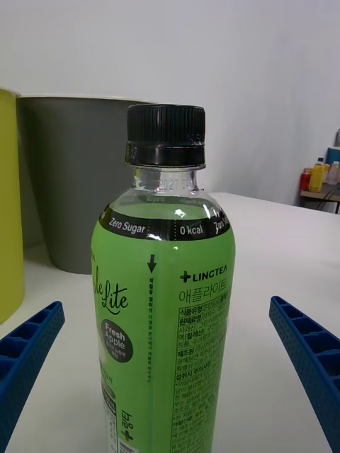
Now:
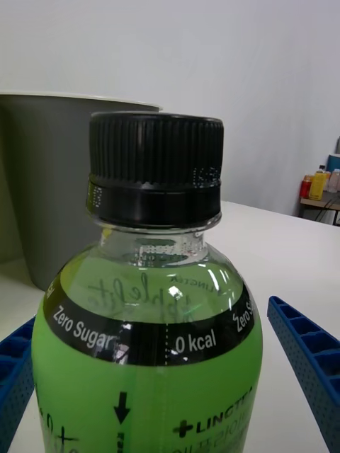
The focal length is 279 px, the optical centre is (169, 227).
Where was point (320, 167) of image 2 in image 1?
[318, 159]
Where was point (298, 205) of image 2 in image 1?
[298, 197]
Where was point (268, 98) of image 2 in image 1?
[265, 93]
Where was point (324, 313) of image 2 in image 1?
[314, 284]
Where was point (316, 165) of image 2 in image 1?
[315, 158]
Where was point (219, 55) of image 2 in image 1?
[215, 54]
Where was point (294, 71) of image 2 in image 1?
[289, 66]
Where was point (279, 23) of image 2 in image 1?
[273, 20]
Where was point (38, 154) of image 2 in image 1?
[59, 148]
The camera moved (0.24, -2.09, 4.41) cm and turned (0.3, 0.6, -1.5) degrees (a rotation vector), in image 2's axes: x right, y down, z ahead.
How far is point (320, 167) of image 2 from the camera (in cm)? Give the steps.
Match in image 1: (318, 159)
Lens distortion: small
Without the rotation = (318, 159) rotated by (-0.3, -0.6, 1.5) degrees = (316, 165)
Disparity in x = 316 - 320 = -4 px, too small to triangulate
Depth by eye ~ 191.0 cm
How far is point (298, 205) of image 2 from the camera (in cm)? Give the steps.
Match in image 1: (298, 197)
Lens distortion: small
Without the rotation = (298, 197) rotated by (-0.3, -0.6, 1.5) degrees = (295, 202)
Disparity in x = 295 - 298 = -3 px, too small to triangulate
Depth by eye ~ 176.5 cm
